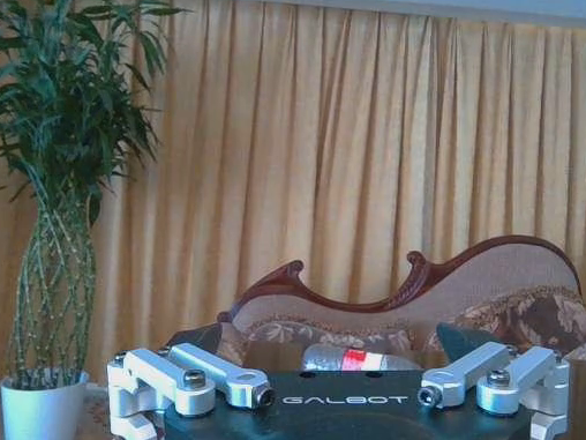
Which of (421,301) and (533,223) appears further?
(533,223)

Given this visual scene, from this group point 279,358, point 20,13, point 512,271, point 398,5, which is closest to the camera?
point 279,358

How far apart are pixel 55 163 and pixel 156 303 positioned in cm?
102.6

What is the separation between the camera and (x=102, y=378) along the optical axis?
2.42m

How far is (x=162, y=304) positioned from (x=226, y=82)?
4.371 feet

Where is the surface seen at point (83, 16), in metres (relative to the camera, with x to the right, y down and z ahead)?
(-0.909, -0.882, 2.003)

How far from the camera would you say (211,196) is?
264.5cm

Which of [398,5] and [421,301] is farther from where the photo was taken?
[398,5]

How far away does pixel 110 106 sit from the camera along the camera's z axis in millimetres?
1789

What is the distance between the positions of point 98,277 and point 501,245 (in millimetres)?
2135

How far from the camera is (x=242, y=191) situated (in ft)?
8.70

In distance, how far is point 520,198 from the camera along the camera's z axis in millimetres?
2690

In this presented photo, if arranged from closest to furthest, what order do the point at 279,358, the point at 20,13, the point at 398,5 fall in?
the point at 279,358
the point at 20,13
the point at 398,5

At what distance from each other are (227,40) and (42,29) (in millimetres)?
1026

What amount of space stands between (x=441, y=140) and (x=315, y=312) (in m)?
1.36

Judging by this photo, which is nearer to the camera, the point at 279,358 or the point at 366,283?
the point at 279,358

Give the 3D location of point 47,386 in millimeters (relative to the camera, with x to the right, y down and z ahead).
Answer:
(-1037, 704, 1933)

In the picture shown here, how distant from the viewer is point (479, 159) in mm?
2704

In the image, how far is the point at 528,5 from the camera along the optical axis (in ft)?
7.70

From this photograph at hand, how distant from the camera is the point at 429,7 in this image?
255.6 centimetres

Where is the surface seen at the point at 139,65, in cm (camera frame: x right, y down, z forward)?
(-88.4, -88.8, 264.4)

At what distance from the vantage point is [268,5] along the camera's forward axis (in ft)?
8.76

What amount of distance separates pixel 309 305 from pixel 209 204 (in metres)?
0.94
